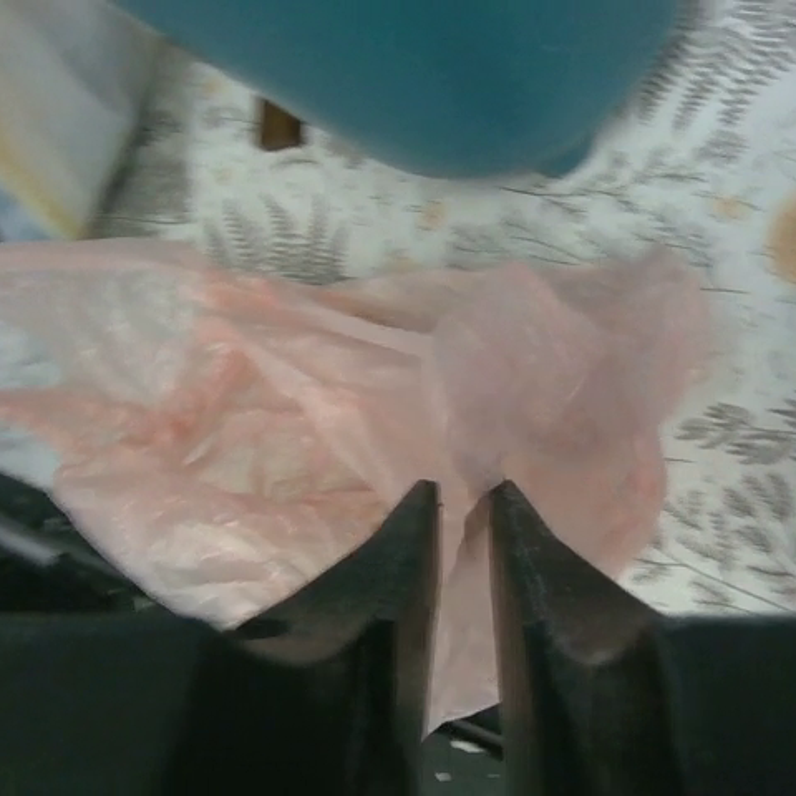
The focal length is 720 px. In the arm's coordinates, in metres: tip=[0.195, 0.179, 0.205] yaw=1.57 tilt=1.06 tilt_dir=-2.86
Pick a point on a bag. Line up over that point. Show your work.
Bag: pixel (4, 82)
Going straight down, the gripper lands at: (667, 490)
Error right in the image ≈ -0.297 m
Error up in the image ≈ 0.210 m
Image right, in the arm's axes = (cos(yaw), sin(yaw)) = (cos(1.57), sin(1.57)) = (0.001, 1.000)
Image up, in the arm's axes = (-sin(yaw), cos(yaw)) = (-1.000, 0.001)
Move = error right × image right + error up × image up = -0.297 × (0.001, 1.000) + 0.210 × (-1.000, 0.001) = (-0.210, -0.297) m
Target = tip + move = (0.195, 0.179) + (-0.210, -0.297) = (-0.015, -0.118) m
Distance to move = √((-0.210)² + (-0.297)²) = 0.364 m
Lined up to begin with (within 0.02 m)? 0.364 ≥ 0.02, so no
